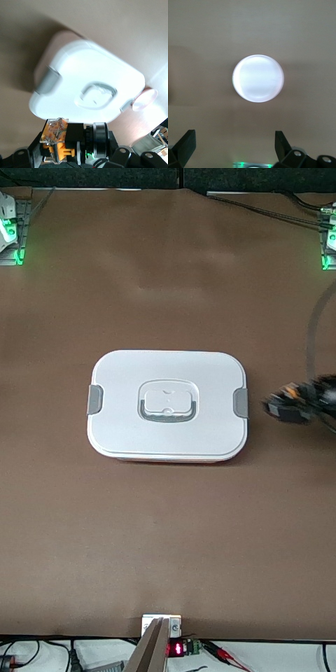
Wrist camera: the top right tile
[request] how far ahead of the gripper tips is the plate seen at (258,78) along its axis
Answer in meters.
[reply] 0.364 meters
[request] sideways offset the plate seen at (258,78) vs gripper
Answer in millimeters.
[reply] 64 millimeters to the right
